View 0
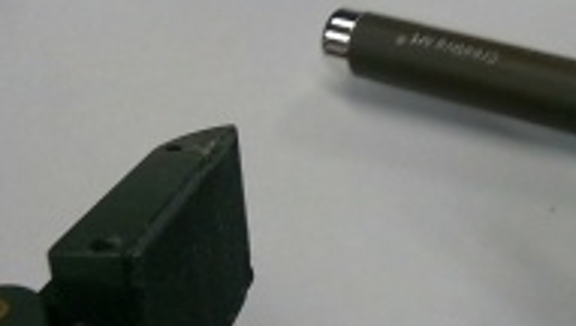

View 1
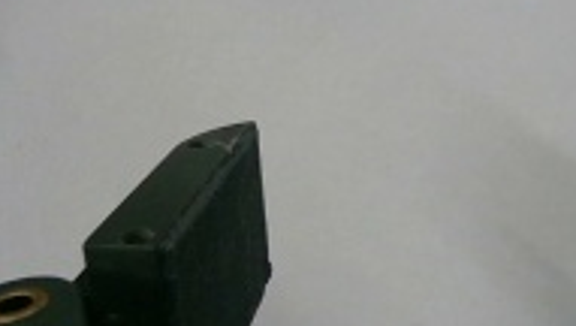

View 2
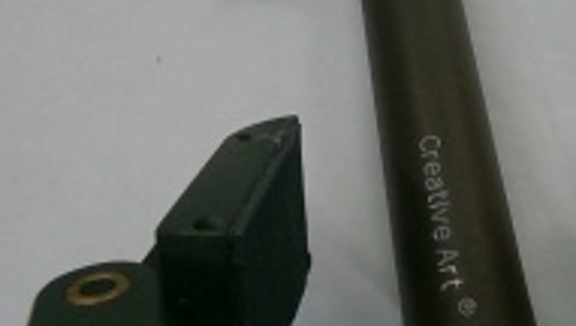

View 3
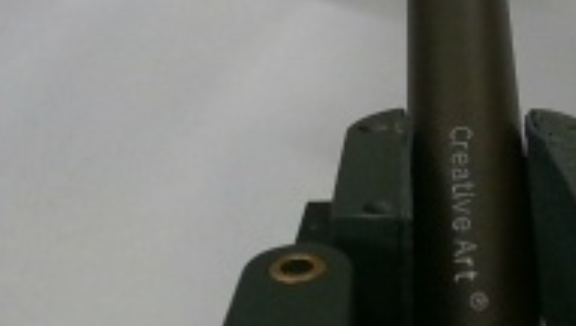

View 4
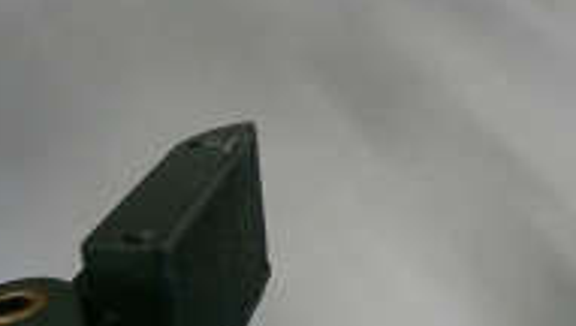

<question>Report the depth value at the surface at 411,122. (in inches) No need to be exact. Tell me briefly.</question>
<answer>Roughly 7 inches.</answer>
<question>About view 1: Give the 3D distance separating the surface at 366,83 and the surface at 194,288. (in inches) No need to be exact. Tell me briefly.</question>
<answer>Just about 5 inches.</answer>
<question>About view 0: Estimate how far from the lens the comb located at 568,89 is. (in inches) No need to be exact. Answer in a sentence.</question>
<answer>The comb located at 568,89 sits about 6 inches away.</answer>
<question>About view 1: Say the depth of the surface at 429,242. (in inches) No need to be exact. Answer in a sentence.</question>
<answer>That's 7 inches.</answer>
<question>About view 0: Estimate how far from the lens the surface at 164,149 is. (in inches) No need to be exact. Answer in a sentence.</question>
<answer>I'd estimate 4 inches.</answer>
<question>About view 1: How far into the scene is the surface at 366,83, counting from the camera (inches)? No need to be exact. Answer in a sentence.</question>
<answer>I'd say 8 inches.</answer>
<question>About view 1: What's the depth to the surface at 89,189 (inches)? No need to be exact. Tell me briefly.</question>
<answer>Maybe 9 inches.</answer>
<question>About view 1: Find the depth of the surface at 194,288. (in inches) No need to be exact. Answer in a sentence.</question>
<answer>I'd say 3 inches.</answer>
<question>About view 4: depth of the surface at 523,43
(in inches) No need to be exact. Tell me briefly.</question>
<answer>7 inches.</answer>
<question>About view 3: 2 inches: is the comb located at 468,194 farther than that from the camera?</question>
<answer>yep</answer>
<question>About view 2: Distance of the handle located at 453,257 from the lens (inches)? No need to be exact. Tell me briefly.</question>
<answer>Approximately 4 inches.</answer>
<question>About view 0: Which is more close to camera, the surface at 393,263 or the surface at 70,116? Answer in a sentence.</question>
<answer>It looks like the surface at 393,263 is nearer.</answer>
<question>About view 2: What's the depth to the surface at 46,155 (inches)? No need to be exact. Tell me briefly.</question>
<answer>Estimated at 6 inches.</answer>
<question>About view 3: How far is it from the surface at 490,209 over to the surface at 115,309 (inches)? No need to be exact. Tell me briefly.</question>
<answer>About 7 inches.</answer>
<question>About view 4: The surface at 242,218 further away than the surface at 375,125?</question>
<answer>nope</answer>
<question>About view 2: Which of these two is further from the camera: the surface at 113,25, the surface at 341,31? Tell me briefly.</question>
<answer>The surface at 113,25, I'd say.</answer>
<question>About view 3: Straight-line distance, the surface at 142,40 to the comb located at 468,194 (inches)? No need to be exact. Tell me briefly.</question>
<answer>Roughly 9 inches.</answer>
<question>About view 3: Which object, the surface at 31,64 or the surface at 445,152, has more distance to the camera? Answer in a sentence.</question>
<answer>The surface at 31,64 sits farther back.</answer>
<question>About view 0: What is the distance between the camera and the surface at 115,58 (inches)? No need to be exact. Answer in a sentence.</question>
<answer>Its depth is about 10 inches.</answer>
